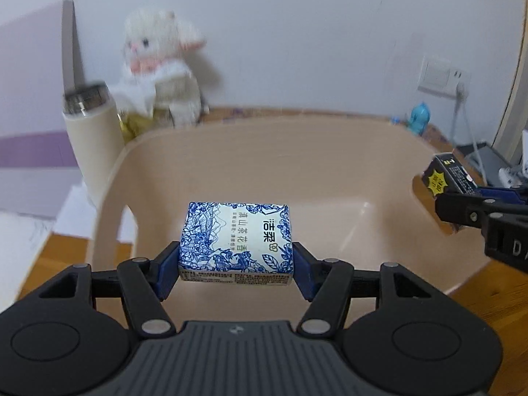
Prompt: Suppose the image is a map with north at the bottom. Is the white plush lamb north of the blue-and-white tissue pack?
Response: No

Prompt: If a portrait-mode effect kept the foreground crisp and blurred the background, which of the white plush lamb or the blue-and-white tissue pack would end up sharper?
Response: The blue-and-white tissue pack

Prompt: Comparing closeness to the camera, which of these claims is accurate: the white plush lamb is nearer or the blue-and-white tissue pack is nearer?
Response: The blue-and-white tissue pack is nearer

Prompt: If this photo were mirrored side-to-side, on which side of centre would the white plush lamb be: left or right?
Response: Right

Prompt: If this photo were cut into a left photo and a right photo, which one, right or left, would the white plush lamb mostly be missing from?
Response: Right

Prompt: If a banner gradually covered the image from the top down, which of the white plush lamb or the blue-and-white tissue pack would be hidden first?
Response: The white plush lamb

